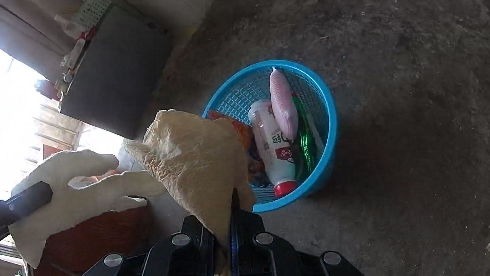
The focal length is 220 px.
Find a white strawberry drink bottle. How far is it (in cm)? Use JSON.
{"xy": [274, 150], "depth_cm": 36.9}
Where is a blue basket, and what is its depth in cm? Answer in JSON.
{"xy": [249, 85], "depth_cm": 40.9}
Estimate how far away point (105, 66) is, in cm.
84.3
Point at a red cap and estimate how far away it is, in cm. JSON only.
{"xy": [282, 189], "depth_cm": 34.1}
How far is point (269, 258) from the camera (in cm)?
6.8
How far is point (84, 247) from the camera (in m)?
0.64
